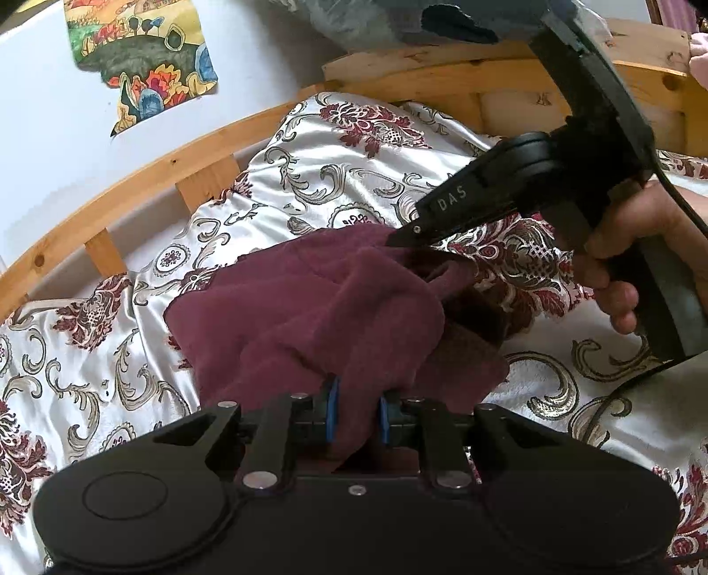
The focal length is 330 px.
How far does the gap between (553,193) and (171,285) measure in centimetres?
42.3

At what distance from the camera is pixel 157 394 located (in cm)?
27.8

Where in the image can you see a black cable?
(598,413)

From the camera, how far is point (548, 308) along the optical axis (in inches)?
9.47

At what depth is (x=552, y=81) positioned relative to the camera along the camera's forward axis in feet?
1.07

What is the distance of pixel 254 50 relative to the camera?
1.727 ft

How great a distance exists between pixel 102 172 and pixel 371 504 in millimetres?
647

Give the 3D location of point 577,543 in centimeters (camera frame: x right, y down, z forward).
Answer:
(3.6, 3.9, 3.5)

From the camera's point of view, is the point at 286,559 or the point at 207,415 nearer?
the point at 286,559

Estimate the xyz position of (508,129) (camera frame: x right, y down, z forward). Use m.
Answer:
(0.240, -0.283, 0.437)

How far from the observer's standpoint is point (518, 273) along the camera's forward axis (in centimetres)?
27.7

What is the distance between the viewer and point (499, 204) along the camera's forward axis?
0.453 feet

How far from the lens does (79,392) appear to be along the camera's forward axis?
29.2 cm

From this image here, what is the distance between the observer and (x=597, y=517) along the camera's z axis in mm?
39

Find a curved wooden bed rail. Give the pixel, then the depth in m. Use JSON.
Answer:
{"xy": [155, 176], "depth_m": 0.446}

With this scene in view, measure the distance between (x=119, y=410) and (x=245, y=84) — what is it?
0.64 m

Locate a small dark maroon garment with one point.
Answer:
[309, 309]

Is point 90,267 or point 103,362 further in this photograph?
point 90,267

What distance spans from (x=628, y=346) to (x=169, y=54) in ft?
2.61

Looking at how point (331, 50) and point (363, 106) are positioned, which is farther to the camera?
point (331, 50)
